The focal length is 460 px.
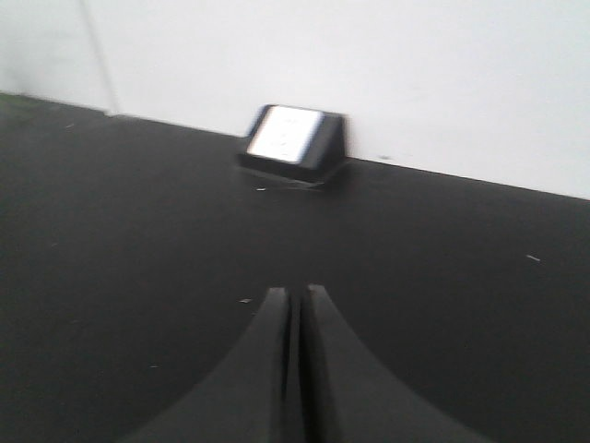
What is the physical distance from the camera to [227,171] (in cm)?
69.2

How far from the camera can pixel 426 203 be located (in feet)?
1.80

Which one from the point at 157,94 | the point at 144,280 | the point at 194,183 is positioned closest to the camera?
the point at 144,280

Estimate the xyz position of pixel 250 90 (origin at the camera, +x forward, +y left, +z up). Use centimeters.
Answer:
(73.0, 7.0, 18.1)

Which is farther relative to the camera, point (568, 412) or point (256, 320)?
point (568, 412)

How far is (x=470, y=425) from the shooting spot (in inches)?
12.63

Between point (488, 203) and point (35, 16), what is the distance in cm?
99.6

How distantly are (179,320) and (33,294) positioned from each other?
18.7 cm

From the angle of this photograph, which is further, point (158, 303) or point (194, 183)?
point (194, 183)

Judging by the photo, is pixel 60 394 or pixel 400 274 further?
pixel 400 274

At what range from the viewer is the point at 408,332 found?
0.39m

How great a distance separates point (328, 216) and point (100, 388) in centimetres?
30.0

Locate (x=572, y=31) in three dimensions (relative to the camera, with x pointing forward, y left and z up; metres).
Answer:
(0.441, -0.266, 0.165)

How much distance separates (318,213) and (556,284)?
0.26 m

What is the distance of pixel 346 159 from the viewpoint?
674mm

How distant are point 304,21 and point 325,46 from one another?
43 mm

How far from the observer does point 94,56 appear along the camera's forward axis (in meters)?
0.93

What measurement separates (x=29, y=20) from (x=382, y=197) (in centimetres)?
91.7

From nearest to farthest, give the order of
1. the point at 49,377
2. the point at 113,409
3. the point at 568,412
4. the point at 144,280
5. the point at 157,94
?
the point at 568,412 → the point at 113,409 → the point at 49,377 → the point at 144,280 → the point at 157,94

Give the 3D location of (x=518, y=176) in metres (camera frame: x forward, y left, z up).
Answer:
(0.548, -0.267, 0.032)

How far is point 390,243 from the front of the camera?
1.630 feet

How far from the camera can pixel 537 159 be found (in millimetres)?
524

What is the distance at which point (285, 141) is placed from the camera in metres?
0.65
